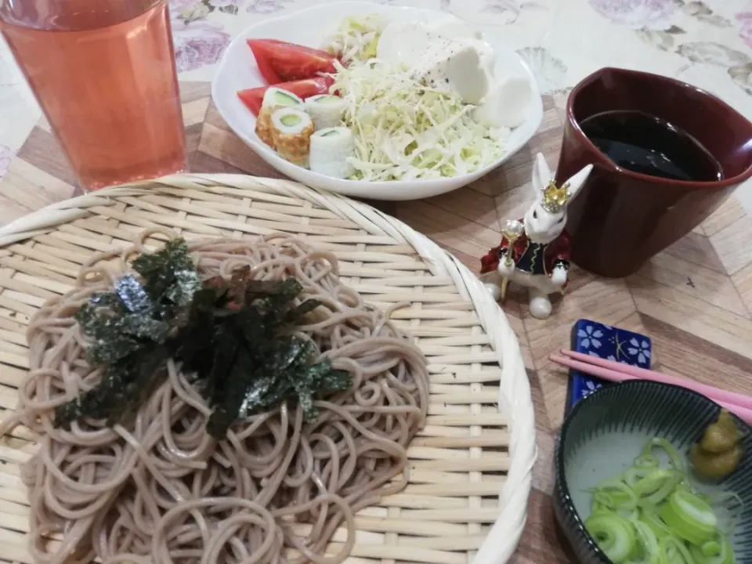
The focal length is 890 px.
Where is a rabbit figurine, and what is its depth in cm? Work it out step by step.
Pixel: (536, 244)
Edge pixels: (530, 314), (588, 165)
Span in pixels = √((588 - 530)² + (314 - 165)²) = 160 px
Actual span ≈ 7.5 cm
Depth = focal length · actual span / span in pixels = 890 · 7.5 / 160 = 41.7 cm
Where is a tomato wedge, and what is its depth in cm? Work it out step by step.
Pixel: (291, 87)
Edge pixels: (240, 100), (334, 81)
Span in pixels = √((334 - 240)² + (100 - 81)²) = 96 px
Actual span ≈ 5.4 cm
Depth = focal length · actual span / span in pixels = 890 · 5.4 / 96 = 50.1 cm
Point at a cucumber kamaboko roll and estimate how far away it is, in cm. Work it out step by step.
Pixel: (269, 107)
Edge pixels: (258, 138), (285, 90)
Span in pixels = √((285 - 258)² + (138 - 90)²) = 55 px
Actual span ≈ 2.9 cm
Depth = focal length · actual span / span in pixels = 890 · 2.9 / 55 = 46.9 cm
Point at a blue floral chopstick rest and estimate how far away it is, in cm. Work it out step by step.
Pixel: (604, 349)
Edge pixels: (569, 378), (638, 333)
Span in pixels = √((638 - 569)² + (378 - 333)²) = 82 px
Actual span ≈ 3.9 cm
Depth = focal length · actual span / span in pixels = 890 · 3.9 / 82 = 42.3 cm
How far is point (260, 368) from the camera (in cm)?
37.2
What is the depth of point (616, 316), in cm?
43.8
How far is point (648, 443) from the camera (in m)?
0.373
